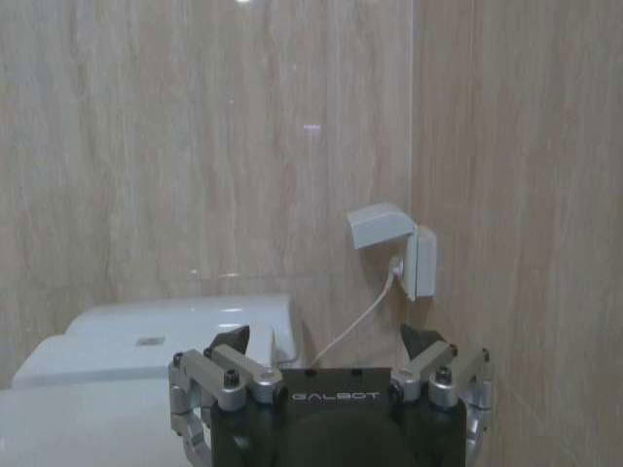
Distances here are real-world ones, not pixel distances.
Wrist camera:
[INFO] Distance (the spot at (164,290), the spot at (231,384)): 0.676 m
[INFO] the spot at (164,290) vs the spot at (304,435) closest: The spot at (304,435)
[INFO] estimated depth of the spot at (577,30): 0.276 m
[INFO] the spot at (542,45) range from camera: 0.315 m
